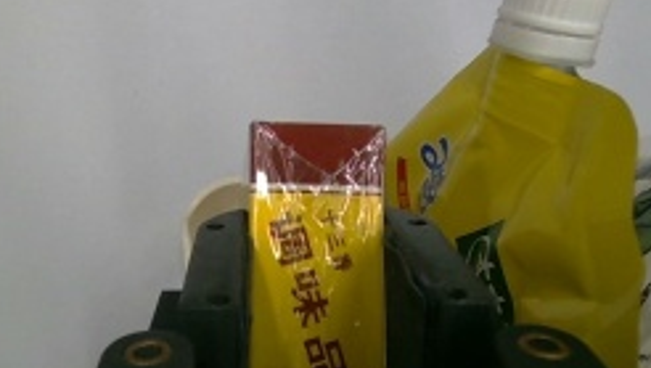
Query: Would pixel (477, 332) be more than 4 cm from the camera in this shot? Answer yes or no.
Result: Yes.
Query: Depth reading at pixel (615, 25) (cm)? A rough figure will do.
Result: 38
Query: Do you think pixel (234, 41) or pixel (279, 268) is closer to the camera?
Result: pixel (279, 268)
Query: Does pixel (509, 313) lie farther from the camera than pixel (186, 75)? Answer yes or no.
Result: No.
